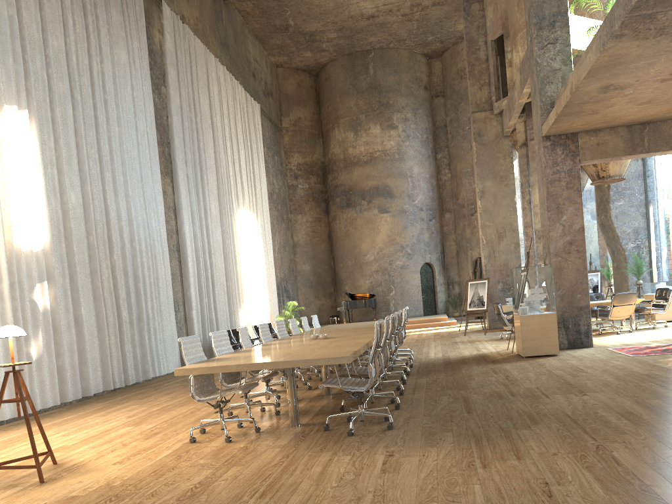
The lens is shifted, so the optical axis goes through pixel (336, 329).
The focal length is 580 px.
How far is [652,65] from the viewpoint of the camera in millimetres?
7340

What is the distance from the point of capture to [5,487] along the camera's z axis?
4.57 m

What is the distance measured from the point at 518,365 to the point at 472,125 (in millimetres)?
10756

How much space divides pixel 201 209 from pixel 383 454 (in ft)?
38.1

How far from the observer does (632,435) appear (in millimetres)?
4407

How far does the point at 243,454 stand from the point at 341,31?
21.2 m

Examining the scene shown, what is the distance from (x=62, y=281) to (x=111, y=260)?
1.57m

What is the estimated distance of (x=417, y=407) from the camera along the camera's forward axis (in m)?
6.32

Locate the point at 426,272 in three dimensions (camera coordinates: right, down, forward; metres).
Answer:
(3.92, -2.47, 24.90)

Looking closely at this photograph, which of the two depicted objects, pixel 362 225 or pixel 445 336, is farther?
pixel 362 225

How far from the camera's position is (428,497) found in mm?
3473

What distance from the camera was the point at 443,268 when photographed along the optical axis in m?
25.5

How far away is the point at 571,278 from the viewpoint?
1041cm

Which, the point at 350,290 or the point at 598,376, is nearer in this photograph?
the point at 598,376

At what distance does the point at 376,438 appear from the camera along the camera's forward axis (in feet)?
16.6

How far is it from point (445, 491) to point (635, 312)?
37.8 feet

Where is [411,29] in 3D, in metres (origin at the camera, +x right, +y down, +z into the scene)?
(2.92, -11.69, 22.41)

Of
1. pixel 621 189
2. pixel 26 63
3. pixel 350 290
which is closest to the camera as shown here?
pixel 26 63

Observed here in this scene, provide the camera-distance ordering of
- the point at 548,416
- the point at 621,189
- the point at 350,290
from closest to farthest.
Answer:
the point at 548,416, the point at 621,189, the point at 350,290

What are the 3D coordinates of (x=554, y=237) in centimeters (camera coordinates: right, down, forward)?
(394, -167, 1041)

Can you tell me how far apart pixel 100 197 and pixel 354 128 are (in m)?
16.1

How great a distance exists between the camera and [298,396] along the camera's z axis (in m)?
7.85

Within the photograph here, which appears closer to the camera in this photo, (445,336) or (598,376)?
(598,376)
